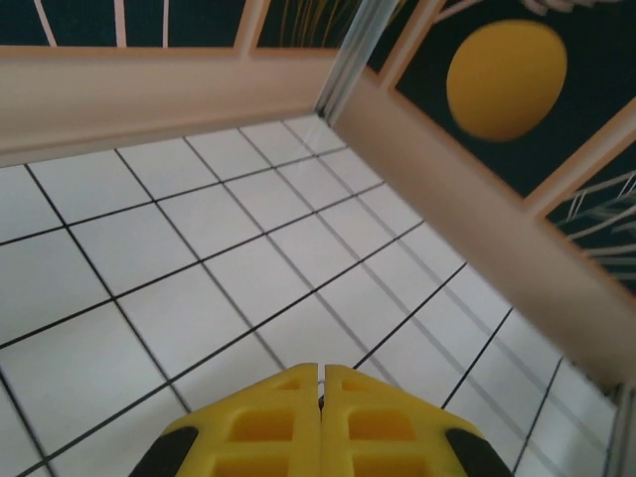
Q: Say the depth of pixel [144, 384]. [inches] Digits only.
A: 13.5
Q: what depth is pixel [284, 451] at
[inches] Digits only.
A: 2.3
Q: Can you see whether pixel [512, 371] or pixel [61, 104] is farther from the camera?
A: pixel [512, 371]
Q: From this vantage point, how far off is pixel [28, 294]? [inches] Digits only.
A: 13.8
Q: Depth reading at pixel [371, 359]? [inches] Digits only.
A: 18.0
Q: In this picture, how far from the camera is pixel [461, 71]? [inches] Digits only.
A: 25.6
